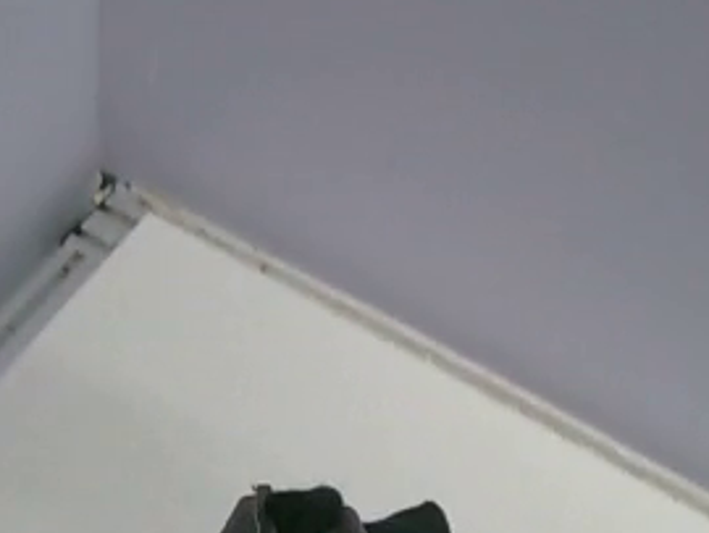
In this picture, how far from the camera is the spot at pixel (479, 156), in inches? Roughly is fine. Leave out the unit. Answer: 25
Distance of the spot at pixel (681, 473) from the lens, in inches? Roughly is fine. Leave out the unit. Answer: 28
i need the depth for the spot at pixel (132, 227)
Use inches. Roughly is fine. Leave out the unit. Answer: 30
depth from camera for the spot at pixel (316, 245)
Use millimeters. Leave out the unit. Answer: 745
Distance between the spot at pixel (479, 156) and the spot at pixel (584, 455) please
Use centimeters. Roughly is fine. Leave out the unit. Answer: 23
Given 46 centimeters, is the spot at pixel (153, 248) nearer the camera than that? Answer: no
